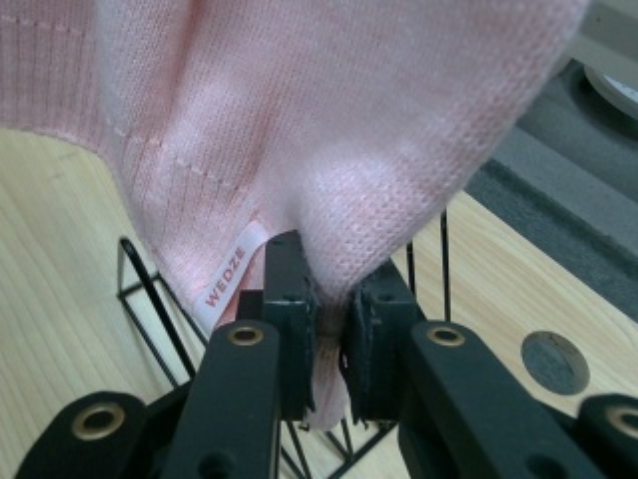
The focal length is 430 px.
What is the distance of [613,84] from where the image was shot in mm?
1500

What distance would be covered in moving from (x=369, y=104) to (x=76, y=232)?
0.325m

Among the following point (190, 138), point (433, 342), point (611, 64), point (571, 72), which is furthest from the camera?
point (571, 72)

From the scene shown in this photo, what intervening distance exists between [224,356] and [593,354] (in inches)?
14.30

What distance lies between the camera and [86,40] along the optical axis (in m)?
0.138

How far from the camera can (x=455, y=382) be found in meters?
0.062

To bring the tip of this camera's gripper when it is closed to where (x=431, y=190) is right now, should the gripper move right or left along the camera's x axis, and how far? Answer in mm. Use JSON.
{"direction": "right", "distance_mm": 22}

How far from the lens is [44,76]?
0.144 m

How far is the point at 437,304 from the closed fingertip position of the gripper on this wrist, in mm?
258

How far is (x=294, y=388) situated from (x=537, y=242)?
1263 millimetres

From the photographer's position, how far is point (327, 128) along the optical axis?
107 mm

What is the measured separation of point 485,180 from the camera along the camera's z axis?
1316mm

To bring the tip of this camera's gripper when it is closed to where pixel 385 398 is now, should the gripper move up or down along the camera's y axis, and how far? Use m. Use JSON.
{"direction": "down", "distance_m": 0.023}

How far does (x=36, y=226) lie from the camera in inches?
13.31

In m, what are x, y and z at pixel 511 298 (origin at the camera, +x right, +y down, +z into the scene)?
(0.155, 0.048, 0.363)

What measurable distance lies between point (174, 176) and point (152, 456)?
0.109 meters

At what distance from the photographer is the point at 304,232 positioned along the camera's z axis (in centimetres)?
10.2

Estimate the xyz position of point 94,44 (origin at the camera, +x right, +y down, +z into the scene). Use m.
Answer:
(-0.074, -0.065, 0.137)

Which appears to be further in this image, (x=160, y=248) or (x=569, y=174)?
(x=569, y=174)

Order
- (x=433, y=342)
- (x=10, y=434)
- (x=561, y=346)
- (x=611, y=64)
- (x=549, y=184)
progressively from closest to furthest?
(x=433, y=342), (x=10, y=434), (x=561, y=346), (x=611, y=64), (x=549, y=184)

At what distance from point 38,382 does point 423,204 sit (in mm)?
293

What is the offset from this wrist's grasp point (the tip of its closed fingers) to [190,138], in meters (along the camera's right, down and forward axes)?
(-0.043, -0.040, 0.030)

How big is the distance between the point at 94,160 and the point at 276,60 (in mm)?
331

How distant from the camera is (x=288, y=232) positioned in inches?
4.56

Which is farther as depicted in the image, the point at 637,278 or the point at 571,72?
the point at 571,72

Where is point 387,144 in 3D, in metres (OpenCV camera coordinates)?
(0.014, -0.019, 0.088)
